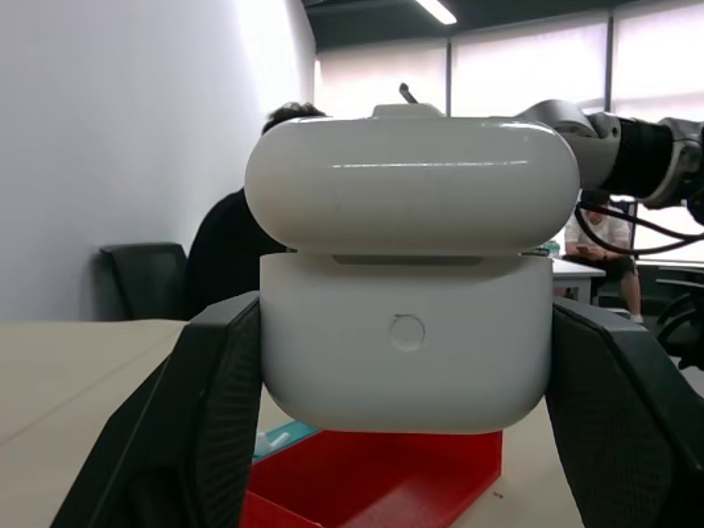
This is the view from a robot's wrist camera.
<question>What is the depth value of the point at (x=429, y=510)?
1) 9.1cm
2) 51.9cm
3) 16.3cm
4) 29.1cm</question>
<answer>4</answer>
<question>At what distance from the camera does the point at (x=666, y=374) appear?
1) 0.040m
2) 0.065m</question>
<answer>2</answer>
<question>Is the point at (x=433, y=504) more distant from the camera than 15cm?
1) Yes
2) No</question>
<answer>1</answer>
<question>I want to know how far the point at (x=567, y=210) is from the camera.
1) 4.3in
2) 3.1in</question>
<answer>2</answer>
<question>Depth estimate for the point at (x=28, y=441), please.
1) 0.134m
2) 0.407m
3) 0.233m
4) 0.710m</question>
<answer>2</answer>
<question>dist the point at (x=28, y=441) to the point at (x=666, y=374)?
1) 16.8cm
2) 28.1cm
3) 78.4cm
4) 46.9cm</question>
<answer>4</answer>
